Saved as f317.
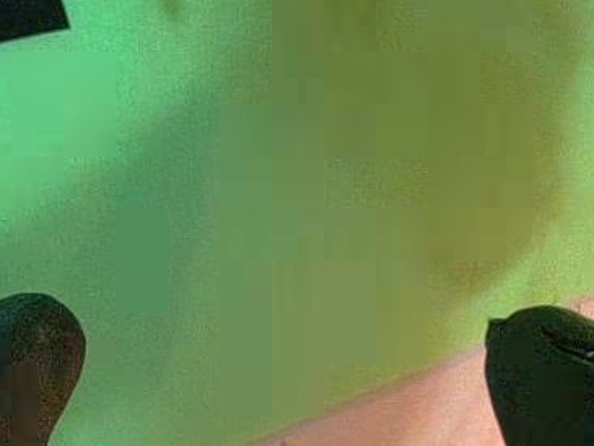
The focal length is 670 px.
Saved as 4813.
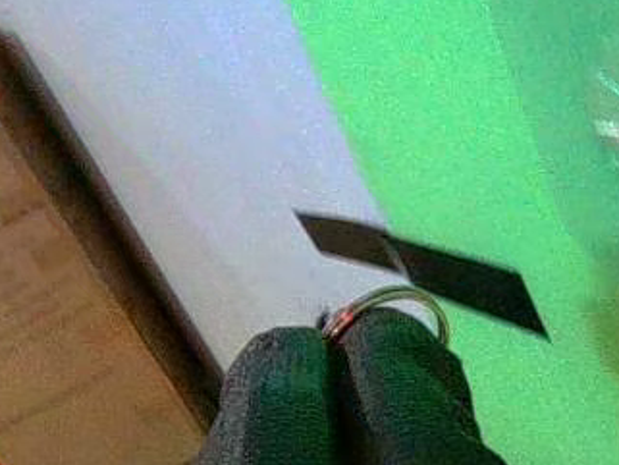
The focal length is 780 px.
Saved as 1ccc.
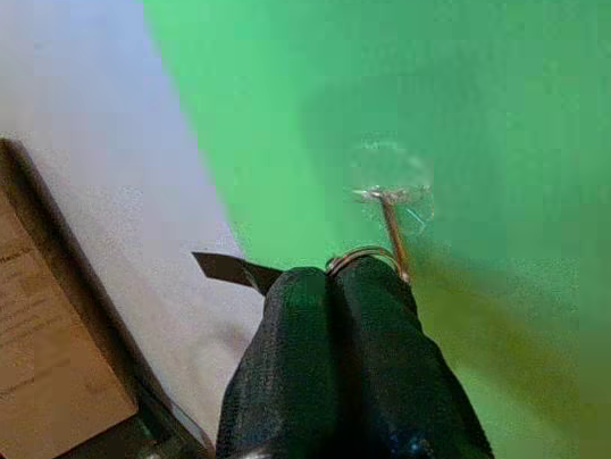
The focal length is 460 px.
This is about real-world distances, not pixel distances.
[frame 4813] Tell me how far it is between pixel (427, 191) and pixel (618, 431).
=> 6.0 cm
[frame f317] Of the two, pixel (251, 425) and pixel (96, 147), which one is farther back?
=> pixel (251, 425)
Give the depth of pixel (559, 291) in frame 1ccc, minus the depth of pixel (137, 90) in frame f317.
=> -16.5 cm
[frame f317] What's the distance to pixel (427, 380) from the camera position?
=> 45.4 cm
